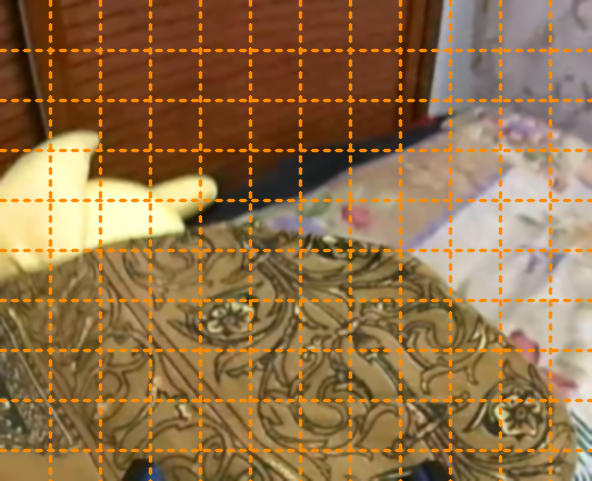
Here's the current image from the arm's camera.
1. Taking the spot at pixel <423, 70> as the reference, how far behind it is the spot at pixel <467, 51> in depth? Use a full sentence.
The depth of the spot at pixel <467, 51> exceeds that of the spot at pixel <423, 70> by 0.8 m.
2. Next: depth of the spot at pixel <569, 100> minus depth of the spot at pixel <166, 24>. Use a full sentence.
Compared with the spot at pixel <166, 24>, the spot at pixel <569, 100> is farther from the lens by 0.9 m.
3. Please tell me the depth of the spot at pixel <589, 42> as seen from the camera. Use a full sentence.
Seen from the camera, the spot at pixel <589, 42> lies at a depth of 1.4 m.
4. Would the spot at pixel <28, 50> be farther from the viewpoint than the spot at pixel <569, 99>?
No
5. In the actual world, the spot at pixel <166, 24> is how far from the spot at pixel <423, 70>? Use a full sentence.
The spot at pixel <166, 24> and the spot at pixel <423, 70> sit about 0.6 m from each other.
